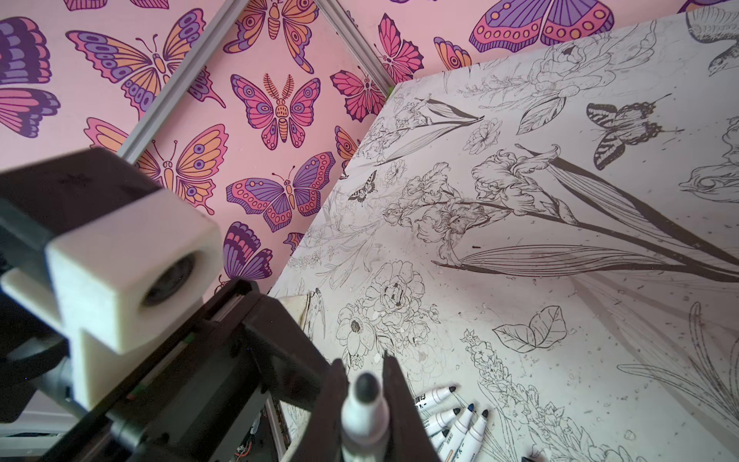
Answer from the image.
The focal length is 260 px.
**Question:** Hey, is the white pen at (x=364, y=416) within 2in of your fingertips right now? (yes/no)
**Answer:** Yes.

